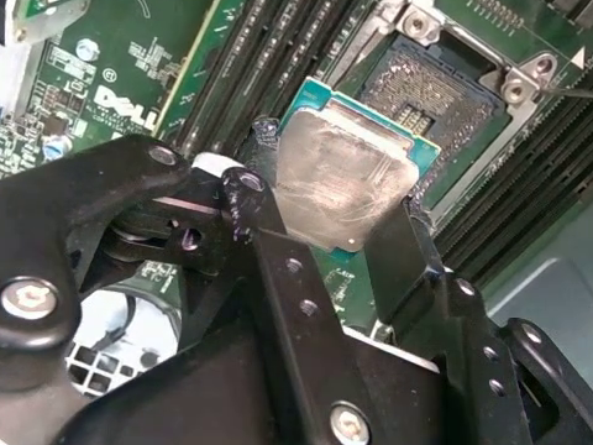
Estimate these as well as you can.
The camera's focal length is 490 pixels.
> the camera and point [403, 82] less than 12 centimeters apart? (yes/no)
no
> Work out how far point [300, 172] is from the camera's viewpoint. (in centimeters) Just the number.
14.4
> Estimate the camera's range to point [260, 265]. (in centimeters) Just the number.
8.4
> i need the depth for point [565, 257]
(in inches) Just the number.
8.5
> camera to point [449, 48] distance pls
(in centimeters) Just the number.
17.6
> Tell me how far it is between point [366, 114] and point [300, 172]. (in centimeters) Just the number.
2.5
